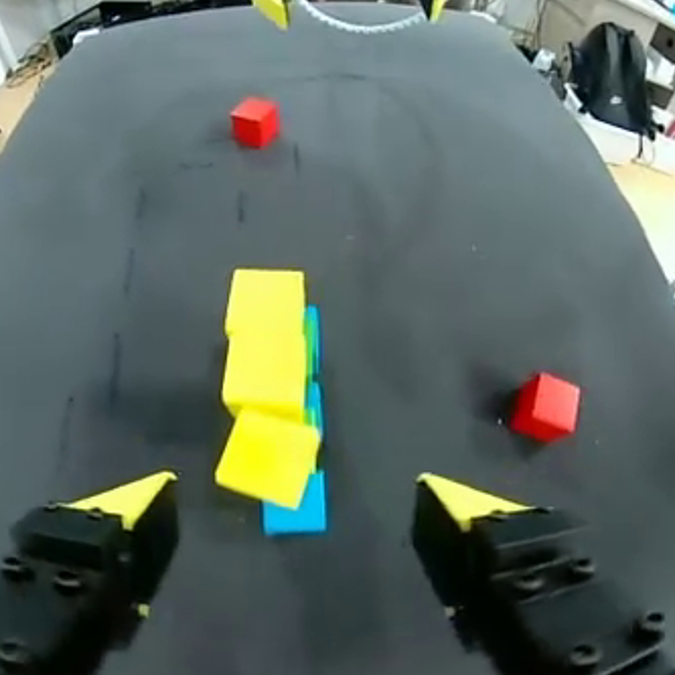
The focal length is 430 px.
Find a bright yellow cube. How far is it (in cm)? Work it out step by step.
Location: (264, 378)
Endpoints: (223, 376), (305, 376)
Size in pixels = 305 - 223 = 82 px
Physical size ~ 3.2 cm
Depth = focal length * physical size / size in pixels = 430 * 3.2 / 82 = 16.8 cm
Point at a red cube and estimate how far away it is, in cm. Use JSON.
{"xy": [548, 402], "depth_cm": 21.4}
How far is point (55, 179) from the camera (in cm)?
35.5
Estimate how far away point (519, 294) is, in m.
0.28
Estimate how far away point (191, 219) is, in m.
0.32
